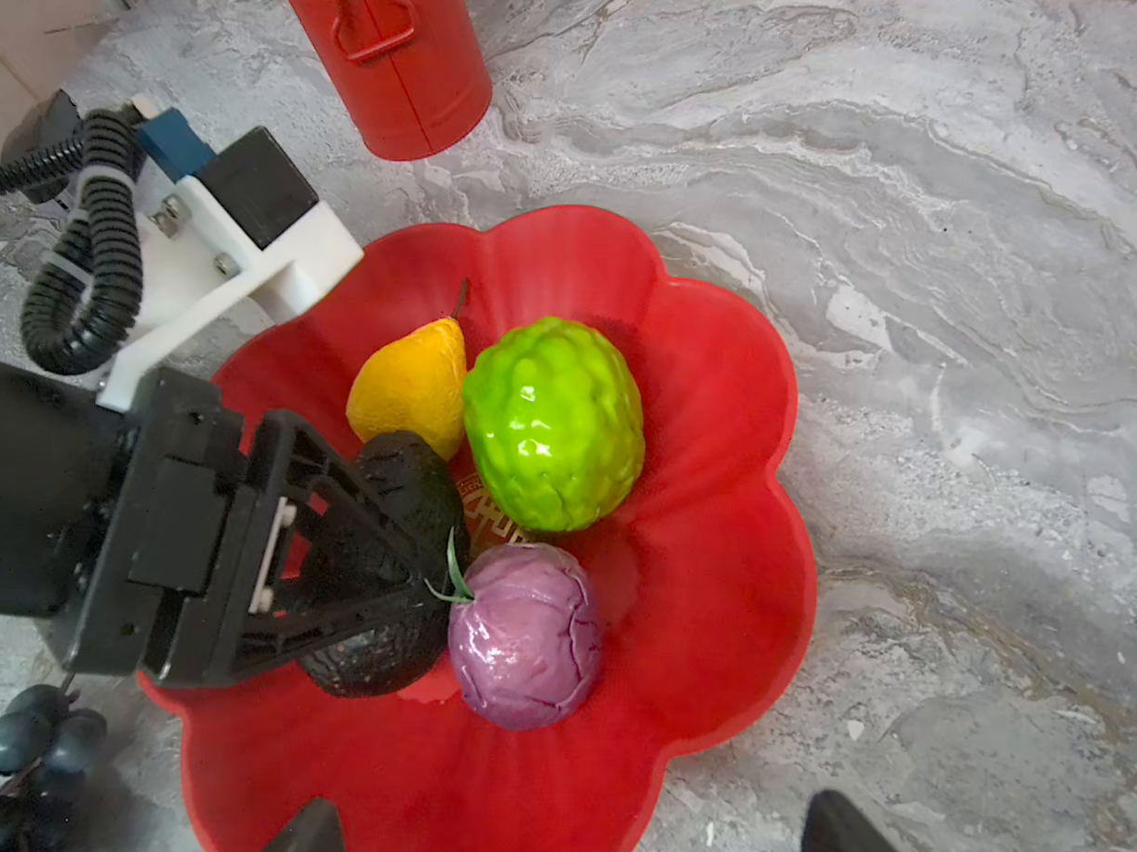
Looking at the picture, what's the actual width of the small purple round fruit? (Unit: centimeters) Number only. 4.8
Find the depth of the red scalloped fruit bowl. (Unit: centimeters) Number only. 19.4
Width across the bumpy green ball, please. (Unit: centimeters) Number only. 6.1
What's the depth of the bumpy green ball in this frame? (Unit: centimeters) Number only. 20.3
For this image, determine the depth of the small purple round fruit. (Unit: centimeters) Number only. 19.1
